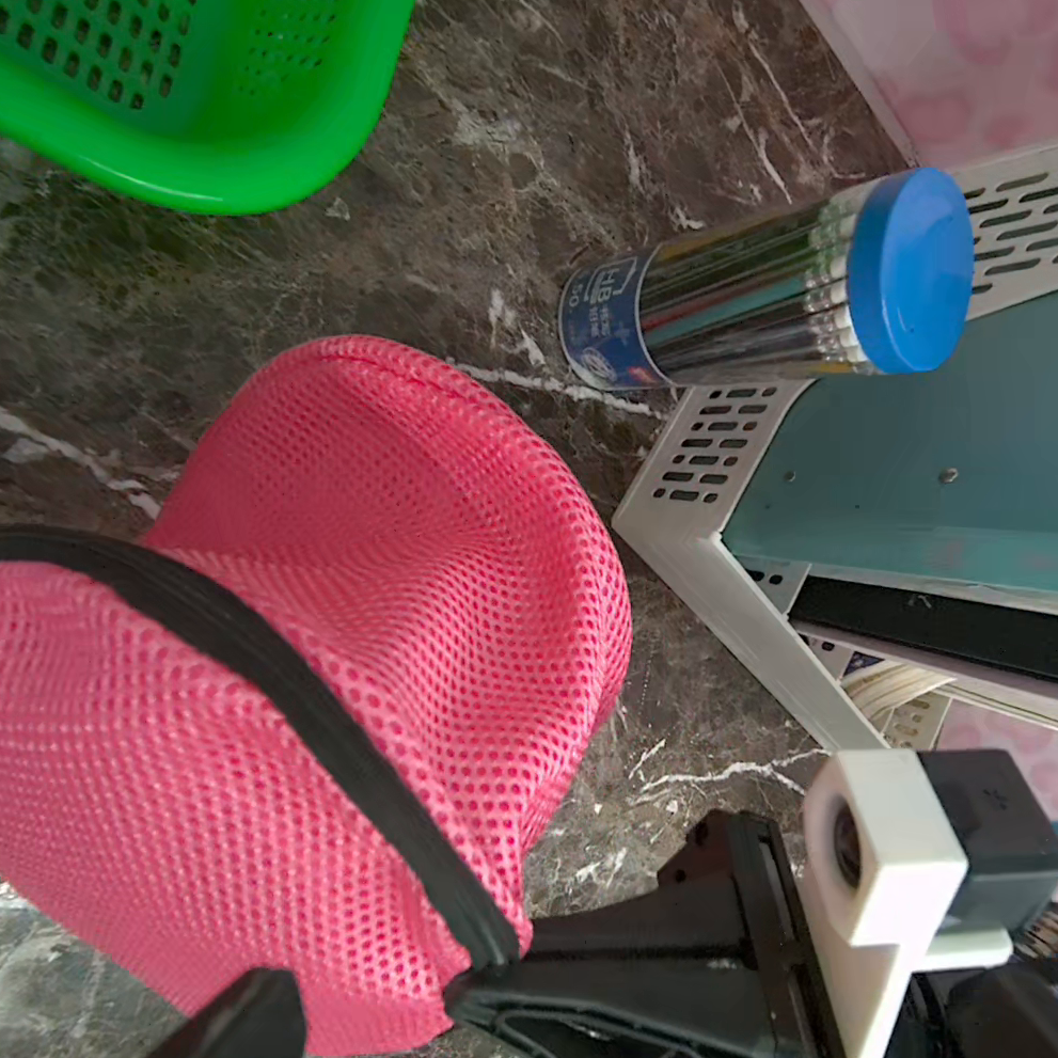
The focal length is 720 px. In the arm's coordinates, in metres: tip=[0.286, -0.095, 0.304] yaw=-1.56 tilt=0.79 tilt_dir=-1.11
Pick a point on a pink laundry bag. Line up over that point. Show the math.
Pink laundry bag: at (249, 729)
Going straight down, the gripper lands at: (417, 834)
Gap right in the picture: about -0.024 m
Gap up in the picture: about 0.021 m
Picture right, in the arm's axes = (cos(yaw), sin(yaw)) = (cos(-1.56), sin(-1.56)) = (0.011, -1.000)
Picture up, in the arm's axes = (-sin(yaw), cos(yaw)) = (1.000, 0.011)
Move = gap right * picture right + gap up * picture up = -0.024 * (0.011, -1.000) + 0.021 * (1.000, 0.011) = (0.021, 0.024) m
Goal = tip + move = (0.286, -0.095) + (0.021, 0.024) = (0.307, -0.071) m
Distance to move = sqrt(0.021^2 + 0.024^2) = 0.032 m
Lined up before the move (within 0.02 m)? 0.032 >= 0.02, so no
